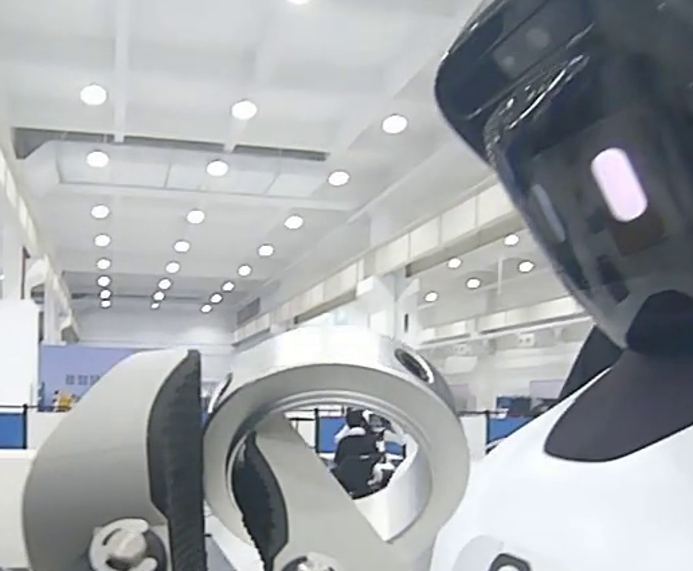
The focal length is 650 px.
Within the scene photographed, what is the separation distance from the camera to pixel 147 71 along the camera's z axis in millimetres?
6843

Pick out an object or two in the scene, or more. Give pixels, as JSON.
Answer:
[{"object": "large metal ring", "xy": [349, 426]}]

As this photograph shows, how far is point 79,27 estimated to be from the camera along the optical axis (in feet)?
20.155

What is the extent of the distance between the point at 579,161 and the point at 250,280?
8726mm

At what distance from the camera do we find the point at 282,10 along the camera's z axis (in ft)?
20.619

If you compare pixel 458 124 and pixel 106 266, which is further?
pixel 106 266

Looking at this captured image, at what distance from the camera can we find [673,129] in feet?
1.124

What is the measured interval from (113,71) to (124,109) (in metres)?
0.580

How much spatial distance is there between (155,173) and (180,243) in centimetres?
96.0

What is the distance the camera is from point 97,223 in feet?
27.570

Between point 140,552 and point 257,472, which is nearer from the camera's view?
point 140,552

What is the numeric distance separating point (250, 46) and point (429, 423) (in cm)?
705.9

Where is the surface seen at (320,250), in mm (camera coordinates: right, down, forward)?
(-369, -473, 9287)

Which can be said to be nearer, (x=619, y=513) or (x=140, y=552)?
(x=140, y=552)

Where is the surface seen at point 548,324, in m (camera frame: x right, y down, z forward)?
(2.470, 0.513, 8.579)

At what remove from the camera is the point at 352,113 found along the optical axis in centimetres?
783.8

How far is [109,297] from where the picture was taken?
8.381 m

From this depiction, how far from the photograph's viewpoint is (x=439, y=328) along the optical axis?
9.111m
